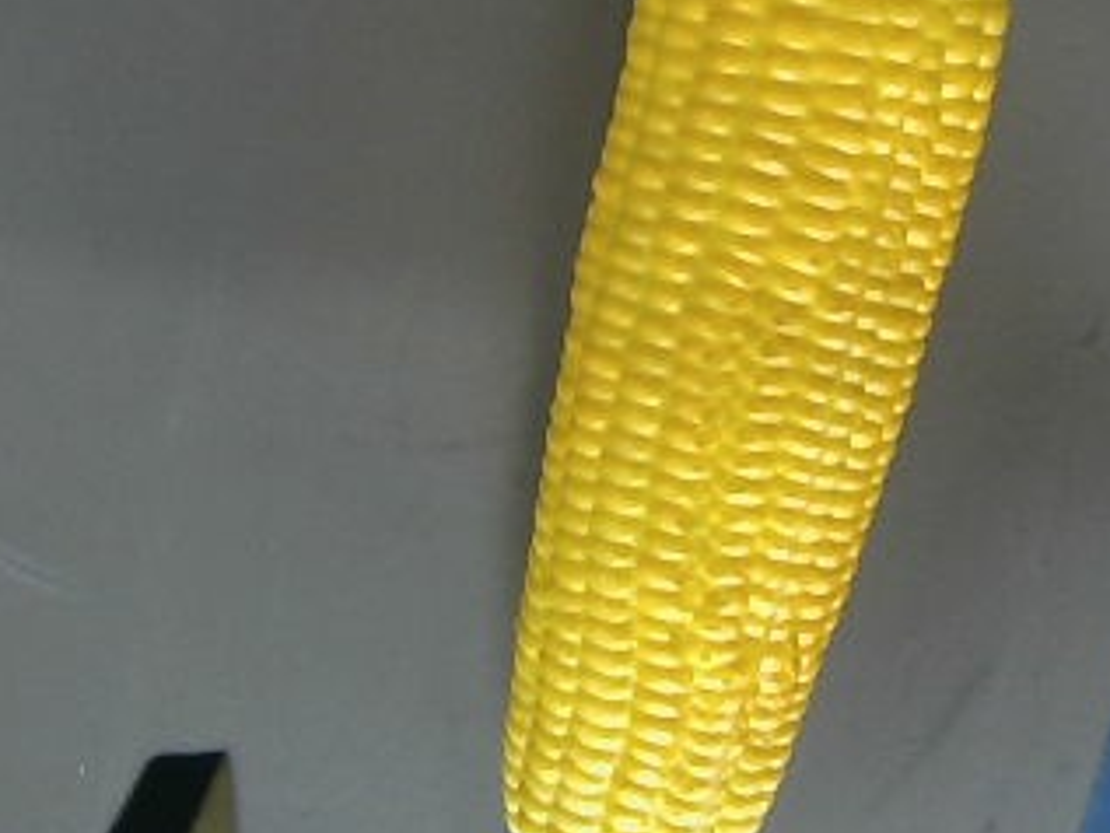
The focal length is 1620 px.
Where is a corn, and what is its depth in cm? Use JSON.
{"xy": [796, 141], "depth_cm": 20.7}
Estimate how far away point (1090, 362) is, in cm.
25.5
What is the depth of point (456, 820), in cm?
26.5
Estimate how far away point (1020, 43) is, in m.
0.25
